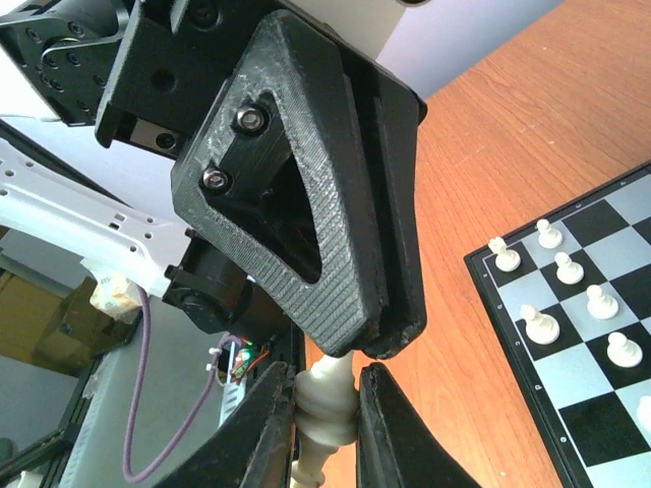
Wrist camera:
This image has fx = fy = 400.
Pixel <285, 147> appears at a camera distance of 112 mm.
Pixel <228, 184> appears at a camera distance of 116 mm.
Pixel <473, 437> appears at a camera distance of 268 mm.
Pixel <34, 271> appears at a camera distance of 2981 mm.
